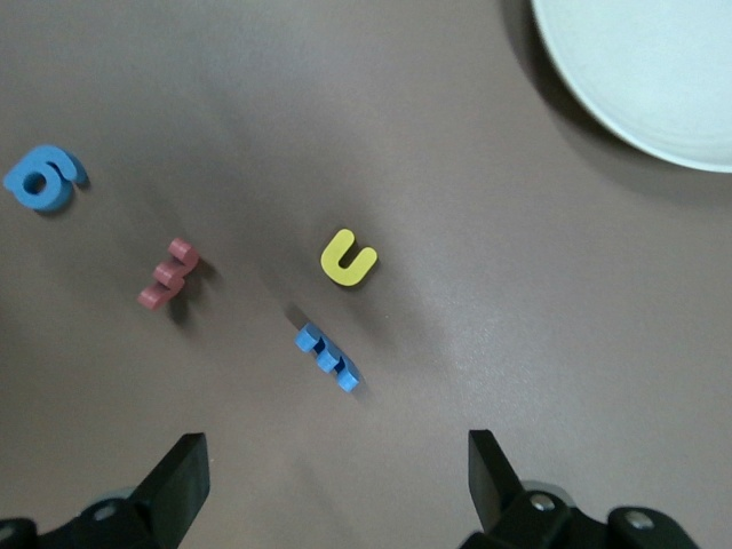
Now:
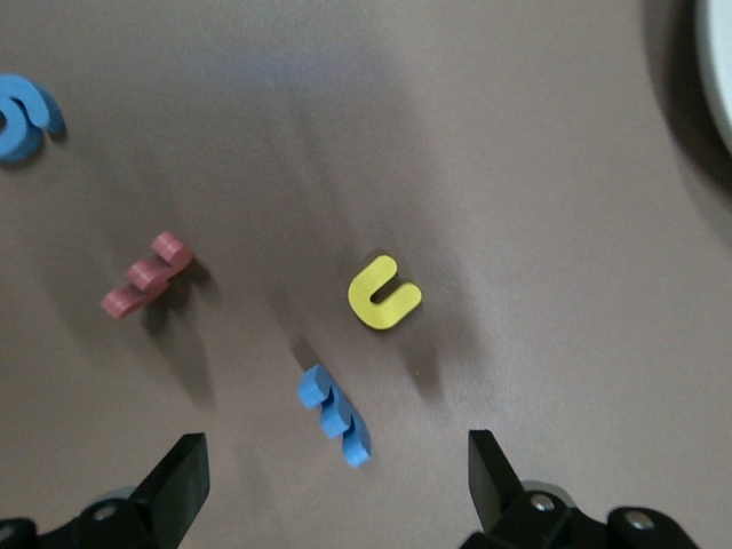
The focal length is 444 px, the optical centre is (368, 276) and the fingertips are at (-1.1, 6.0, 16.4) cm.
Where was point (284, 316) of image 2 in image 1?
[276, 290]
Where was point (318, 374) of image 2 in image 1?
[309, 329]
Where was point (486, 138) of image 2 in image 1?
[404, 127]
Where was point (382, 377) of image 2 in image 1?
[360, 323]
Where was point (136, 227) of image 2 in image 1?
[152, 242]
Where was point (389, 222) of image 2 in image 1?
[343, 204]
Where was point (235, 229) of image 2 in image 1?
[227, 230]
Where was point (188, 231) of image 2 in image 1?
[192, 238]
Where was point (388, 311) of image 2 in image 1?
[354, 271]
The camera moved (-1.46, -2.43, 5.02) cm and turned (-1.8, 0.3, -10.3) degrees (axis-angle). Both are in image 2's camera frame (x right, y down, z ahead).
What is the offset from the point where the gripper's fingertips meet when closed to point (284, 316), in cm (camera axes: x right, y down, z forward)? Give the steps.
In image 1: (276, 290)
Lens distortion: small
With the camera's turn undone = (276, 290) rotated by (1.8, -0.3, 10.3) degrees = (274, 259)
Disparity in y = 259 - 316 = -57 px
Pixels from centre = 259 - 276 = -17 px
Depth = (focal length * move down - pixels from centre * move ahead) / disparity = (444 * (-2.43) - (-17) * 5.02) / (-57) = (-1078.92 - (-85.34)) / (-57) = -993.58 / (-57) = 17.4 cm
Right of the camera = (x - centre x) * depth / focal length = (284 - 368) * 17.4 / 444 = -3.3 cm
Down from the camera = (y - centre y) * depth / focal length = (316 - 276) * 17.4 / 444 = 1.6 cm
From the fingertips = (right, down, depth) - fingertips = (-3.3, 1.6, 17.4) - (-1.1, 6.0, 16.4) = (-2.2, -4.4, 1.0) cm
Would the fingertips close on that exact spot? no
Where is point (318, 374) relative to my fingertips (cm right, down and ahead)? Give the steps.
In image 1: (309, 329)
Lens distortion: small
With the camera's turn undone = (309, 329) rotated by (1.8, -0.3, 10.3) degrees = (300, 303)
Disparity in y = 303 - 374 = -71 px
Pixels from centre = 303 - 276 = 27 px
Depth = (focal length * move down - pixels from centre * move ahead) / disparity = (444 * (-2.43) - 27 * 5.02) / (-71) = (-1078.92 - 135.54) / (-71) = -1214.46 / (-71) = 17.1 cm
Right of the camera = (x - centre x) * depth / focal length = (318 - 368) * 17.1 / 444 = -1.9 cm
Down from the camera = (y - centre y) * depth / focal length = (374 - 276) * 17.1 / 444 = 3.8 cm
From the fingertips = (right, down, depth) - fingertips = (-1.9, 3.8, 17.1) - (-1.1, 6.0, 16.4) = (-0.8, -2.2, 0.7) cm
Would the fingertips close on that exact spot? no
